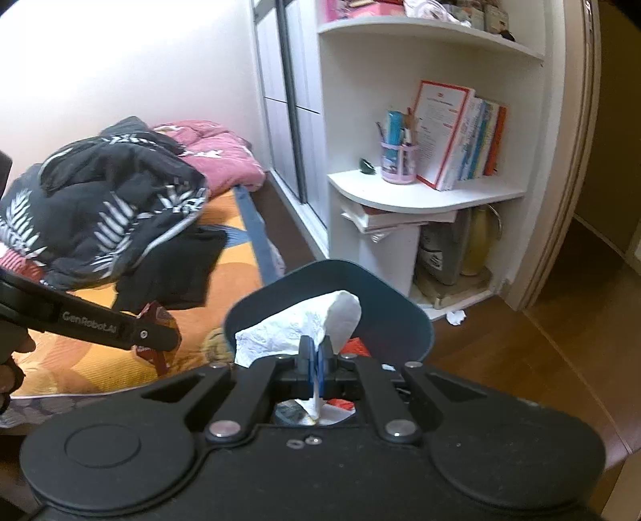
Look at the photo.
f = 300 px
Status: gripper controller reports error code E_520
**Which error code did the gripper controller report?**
E_520

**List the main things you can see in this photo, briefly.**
Bin, bed with bedding, shelves, books, pen cup, gripper

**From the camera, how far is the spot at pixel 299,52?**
It's roughly 81.3 centimeters from the lens.

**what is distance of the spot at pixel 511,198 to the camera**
Depth: 67.7 centimeters.

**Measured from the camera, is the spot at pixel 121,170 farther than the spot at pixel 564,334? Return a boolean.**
False

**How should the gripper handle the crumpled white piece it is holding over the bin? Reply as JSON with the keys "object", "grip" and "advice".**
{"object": "crumpled white piece", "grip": "light pinch", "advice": "Keep it over the bin, then open the jaws to let it drop in."}

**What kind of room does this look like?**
A bedroom with a brown floor

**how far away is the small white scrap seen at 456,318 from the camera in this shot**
It's roughly 86.5 centimeters from the lens.

